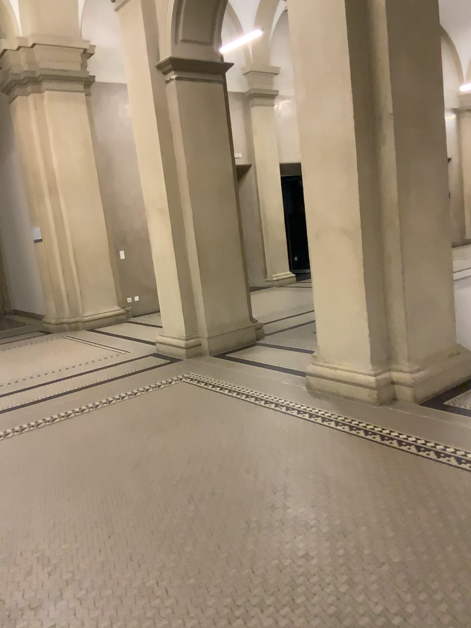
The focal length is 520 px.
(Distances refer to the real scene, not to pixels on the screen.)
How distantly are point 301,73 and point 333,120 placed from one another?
1.40ft

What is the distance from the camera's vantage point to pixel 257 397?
166 inches

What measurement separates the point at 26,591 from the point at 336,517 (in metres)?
1.37

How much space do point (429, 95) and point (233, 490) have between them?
3056 millimetres

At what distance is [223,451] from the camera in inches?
129

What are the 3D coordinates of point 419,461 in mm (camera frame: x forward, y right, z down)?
(2865, 1021, 850)

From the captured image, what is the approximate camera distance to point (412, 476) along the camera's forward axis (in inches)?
107

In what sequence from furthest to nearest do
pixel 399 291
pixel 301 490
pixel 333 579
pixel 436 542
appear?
pixel 399 291, pixel 301 490, pixel 436 542, pixel 333 579

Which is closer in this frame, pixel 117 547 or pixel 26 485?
pixel 117 547

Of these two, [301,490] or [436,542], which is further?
[301,490]

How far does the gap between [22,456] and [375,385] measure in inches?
102

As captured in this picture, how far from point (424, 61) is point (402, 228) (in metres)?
1.19

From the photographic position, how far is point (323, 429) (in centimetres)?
344

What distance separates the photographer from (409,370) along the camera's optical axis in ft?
12.8

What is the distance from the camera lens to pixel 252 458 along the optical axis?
312 cm

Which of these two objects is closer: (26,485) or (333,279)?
(26,485)

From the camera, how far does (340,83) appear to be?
3678mm

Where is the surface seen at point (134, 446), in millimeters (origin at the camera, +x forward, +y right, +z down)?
(3498, -670, 939)

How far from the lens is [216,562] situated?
2.21 m

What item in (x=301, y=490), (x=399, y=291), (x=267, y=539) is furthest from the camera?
(x=399, y=291)

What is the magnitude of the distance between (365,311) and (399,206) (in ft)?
2.64

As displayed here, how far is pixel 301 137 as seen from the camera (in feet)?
13.0

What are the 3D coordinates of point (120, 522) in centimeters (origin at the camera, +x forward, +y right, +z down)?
(260, -57, 108)
